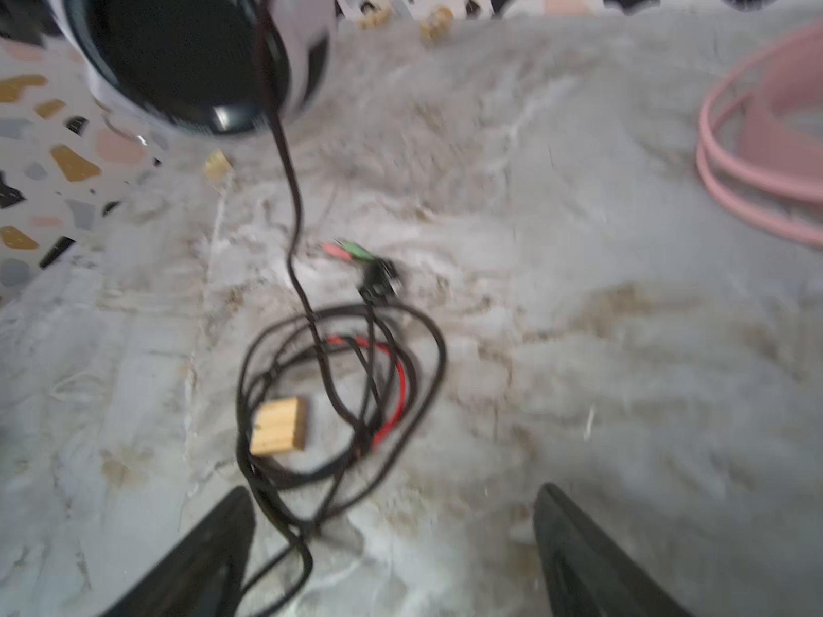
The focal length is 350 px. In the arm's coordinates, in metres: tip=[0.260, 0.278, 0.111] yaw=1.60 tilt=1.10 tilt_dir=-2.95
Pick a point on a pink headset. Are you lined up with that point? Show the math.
Pink headset: at (781, 163)
Where the gripper would land if lowered straight down: (453, 530)
Error right in the picture: about 0.205 m
Error up in the picture: about 0.154 m
Picture right, in the arm's axes = (cos(yaw), sin(yaw)) = (cos(1.60), sin(1.60)) = (-0.029, 1.000)
Picture up, in the arm's axes = (-sin(yaw), cos(yaw)) = (-1.000, -0.029)
Move = error right * picture right + error up * picture up = 0.205 * (-0.029, 1.000) + 0.154 * (-1.000, -0.029) = (-0.160, 0.201) m
Goal = tip + move = (0.260, 0.278) + (-0.160, 0.201) = (0.100, 0.479) m
Distance to move = sqrt((-0.160)^2 + 0.201^2) = 0.257 m
Lined up (within 0.02 m)? 0.257 >= 0.02, so no
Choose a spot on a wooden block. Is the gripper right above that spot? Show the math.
Wooden block: at (280, 418)
Where the gripper would land if lowered straight down: (453, 530)
Error right in the picture: about -0.105 m
Error up in the picture: about 0.061 m
Picture right, in the arm's axes = (cos(yaw), sin(yaw)) = (cos(1.60), sin(1.60)) = (-0.029, 1.000)
Picture up, in the arm's axes = (-sin(yaw), cos(yaw)) = (-1.000, -0.029)
Move = error right * picture right + error up * picture up = -0.105 * (-0.029, 1.000) + 0.061 * (-1.000, -0.029) = (-0.058, -0.107) m
Goal = tip + move = (0.260, 0.278) + (-0.058, -0.107) = (0.202, 0.171) m
Distance to move = sqrt((-0.058)^2 + (-0.107)^2) = 0.122 m
Lined up (within 0.02 m)? 0.122 >= 0.02, so no
